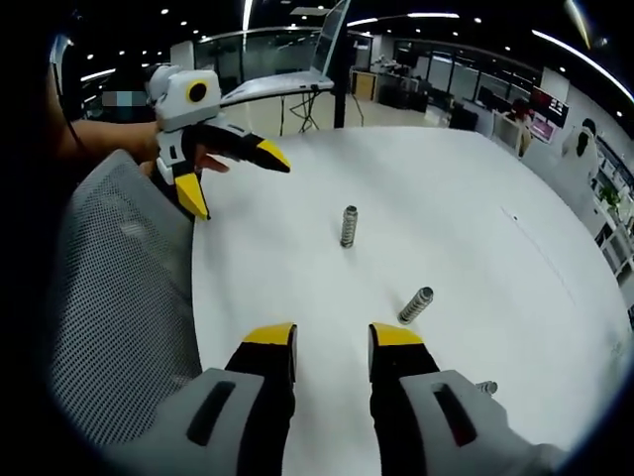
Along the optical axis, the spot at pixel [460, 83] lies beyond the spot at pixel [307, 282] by 266.8 centimetres.
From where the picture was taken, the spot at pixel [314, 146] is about 47.4 centimetres away.
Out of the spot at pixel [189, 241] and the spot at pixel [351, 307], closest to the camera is the spot at pixel [351, 307].
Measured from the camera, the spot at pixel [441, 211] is 31.6 centimetres away.
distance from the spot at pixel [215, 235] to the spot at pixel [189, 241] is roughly 4.9 centimetres
